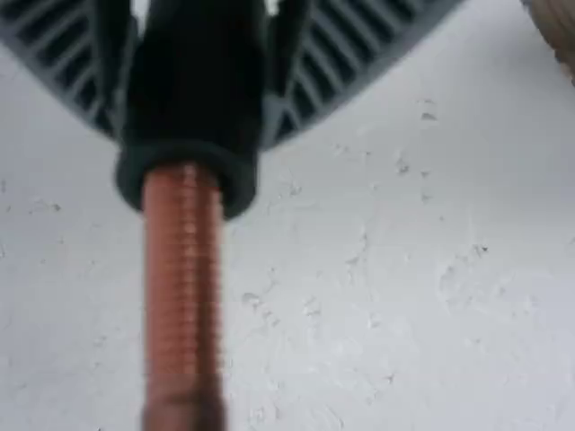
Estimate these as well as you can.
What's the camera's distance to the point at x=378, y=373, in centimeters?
around 21.7 cm
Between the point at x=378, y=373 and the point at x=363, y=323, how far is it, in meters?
around 0.027 m
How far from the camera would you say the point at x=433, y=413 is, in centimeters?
around 20.5 cm
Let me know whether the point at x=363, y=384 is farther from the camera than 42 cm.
no
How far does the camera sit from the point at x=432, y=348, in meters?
around 0.221 m
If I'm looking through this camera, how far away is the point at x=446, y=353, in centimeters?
around 22.0 cm
